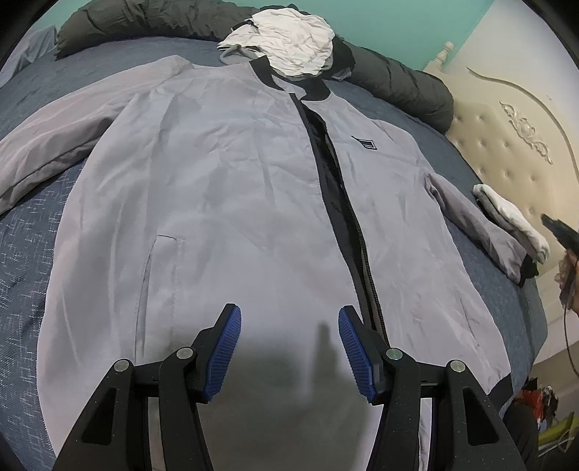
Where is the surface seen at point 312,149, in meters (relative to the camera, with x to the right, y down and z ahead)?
(0.028, -0.102, 0.259)

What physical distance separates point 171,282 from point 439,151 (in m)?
0.90

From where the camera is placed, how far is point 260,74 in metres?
0.35

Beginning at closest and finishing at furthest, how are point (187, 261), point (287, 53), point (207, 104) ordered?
point (187, 261), point (207, 104), point (287, 53)

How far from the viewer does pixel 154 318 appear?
0.11 meters

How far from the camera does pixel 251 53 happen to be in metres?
0.46

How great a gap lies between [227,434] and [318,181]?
0.757 feet

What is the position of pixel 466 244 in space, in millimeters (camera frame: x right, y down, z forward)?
(339, 12, 343)

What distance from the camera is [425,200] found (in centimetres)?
31.8

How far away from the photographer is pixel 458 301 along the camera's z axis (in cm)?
22.1

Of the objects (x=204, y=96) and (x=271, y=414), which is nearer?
(x=271, y=414)

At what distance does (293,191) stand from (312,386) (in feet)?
0.54

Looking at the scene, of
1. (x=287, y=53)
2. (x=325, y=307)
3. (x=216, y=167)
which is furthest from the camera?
(x=287, y=53)

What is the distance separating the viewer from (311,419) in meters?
0.10

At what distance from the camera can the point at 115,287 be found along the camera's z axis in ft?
0.33

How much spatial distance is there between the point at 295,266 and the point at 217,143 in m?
0.14

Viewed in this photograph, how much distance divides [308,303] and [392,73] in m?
0.99

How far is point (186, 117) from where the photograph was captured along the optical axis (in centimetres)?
20.0

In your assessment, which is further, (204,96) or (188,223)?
(204,96)

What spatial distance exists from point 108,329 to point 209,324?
6.1cm

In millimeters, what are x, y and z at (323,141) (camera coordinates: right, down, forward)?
(45, -123, 280)

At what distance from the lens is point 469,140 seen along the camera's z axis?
761 millimetres

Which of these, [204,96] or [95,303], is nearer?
[95,303]
